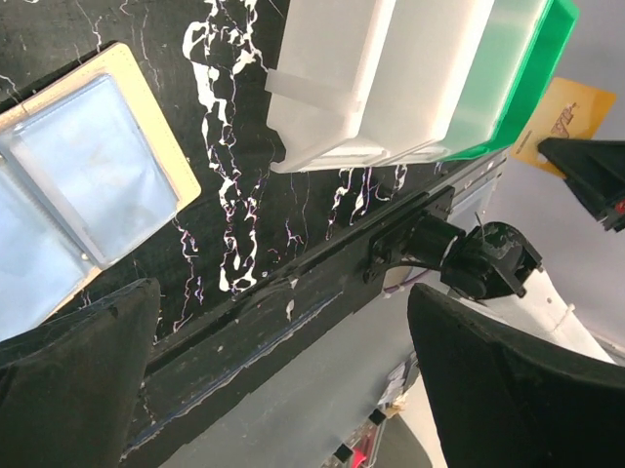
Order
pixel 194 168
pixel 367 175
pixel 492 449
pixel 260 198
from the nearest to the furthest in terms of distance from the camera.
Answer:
pixel 492 449 → pixel 194 168 → pixel 260 198 → pixel 367 175

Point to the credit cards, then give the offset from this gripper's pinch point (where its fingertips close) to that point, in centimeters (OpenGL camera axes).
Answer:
[28, 195], offset (-12.5, 3.8, -4.5)

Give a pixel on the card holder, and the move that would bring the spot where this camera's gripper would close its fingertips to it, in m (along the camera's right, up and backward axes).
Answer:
(158, 132), offset (-0.077, 0.077, -0.088)

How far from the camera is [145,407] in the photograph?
1.113ft

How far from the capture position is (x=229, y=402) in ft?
1.40

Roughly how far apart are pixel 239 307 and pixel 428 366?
26.9 centimetres

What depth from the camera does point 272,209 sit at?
34.8 centimetres

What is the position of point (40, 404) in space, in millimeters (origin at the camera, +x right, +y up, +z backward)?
(-51, -32, -75)

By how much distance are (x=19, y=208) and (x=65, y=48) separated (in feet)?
0.26

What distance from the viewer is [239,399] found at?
1.456 ft

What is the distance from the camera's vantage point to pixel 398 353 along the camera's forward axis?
0.82 m

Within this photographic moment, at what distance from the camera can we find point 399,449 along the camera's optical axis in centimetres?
96.7

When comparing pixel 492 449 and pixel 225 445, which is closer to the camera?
pixel 492 449

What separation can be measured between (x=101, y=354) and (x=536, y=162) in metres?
0.41

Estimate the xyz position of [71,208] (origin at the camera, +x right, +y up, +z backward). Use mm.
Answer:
(-124, 13, -210)

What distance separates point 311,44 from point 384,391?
2.465 ft

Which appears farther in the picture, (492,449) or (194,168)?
(194,168)

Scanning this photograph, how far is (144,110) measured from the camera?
0.22 metres

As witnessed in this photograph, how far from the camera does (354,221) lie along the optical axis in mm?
462

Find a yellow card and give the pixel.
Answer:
(565, 112)
